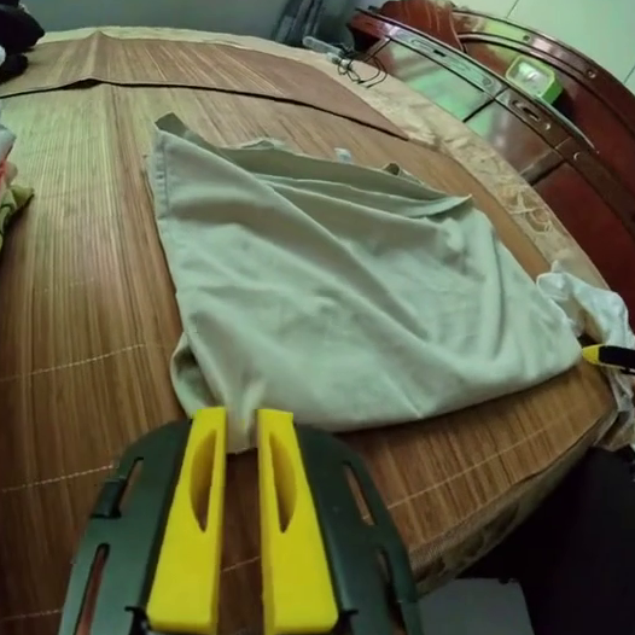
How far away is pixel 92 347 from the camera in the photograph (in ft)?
0.648

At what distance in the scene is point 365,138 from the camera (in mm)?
728

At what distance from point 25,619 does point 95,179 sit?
0.397 meters

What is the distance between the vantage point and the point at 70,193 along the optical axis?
0.944 ft

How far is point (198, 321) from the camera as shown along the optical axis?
0.219 m

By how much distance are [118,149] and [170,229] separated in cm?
19.2

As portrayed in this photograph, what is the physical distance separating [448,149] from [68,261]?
3.931 feet

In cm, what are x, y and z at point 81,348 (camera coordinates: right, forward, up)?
(-15.7, 19.4, -1.2)

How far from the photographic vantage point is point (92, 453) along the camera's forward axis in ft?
0.507

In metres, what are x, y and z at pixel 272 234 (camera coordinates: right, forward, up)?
(-0.040, 0.323, 0.078)

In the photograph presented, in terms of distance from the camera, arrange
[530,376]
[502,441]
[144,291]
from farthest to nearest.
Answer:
[530,376] → [502,441] → [144,291]

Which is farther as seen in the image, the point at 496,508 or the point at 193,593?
the point at 496,508

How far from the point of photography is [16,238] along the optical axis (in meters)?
0.231

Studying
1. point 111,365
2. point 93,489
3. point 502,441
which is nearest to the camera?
point 93,489

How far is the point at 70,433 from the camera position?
0.156 metres

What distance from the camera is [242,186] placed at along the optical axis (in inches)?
12.68

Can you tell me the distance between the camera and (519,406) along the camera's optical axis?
36.4cm

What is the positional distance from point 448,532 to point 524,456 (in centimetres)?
15.5

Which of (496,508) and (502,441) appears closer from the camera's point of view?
(496,508)

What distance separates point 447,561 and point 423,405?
5.13 inches

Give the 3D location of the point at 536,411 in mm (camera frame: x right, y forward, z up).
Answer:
(278, 378, -94)

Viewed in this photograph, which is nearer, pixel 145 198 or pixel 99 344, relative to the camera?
pixel 99 344

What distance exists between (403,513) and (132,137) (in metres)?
0.522
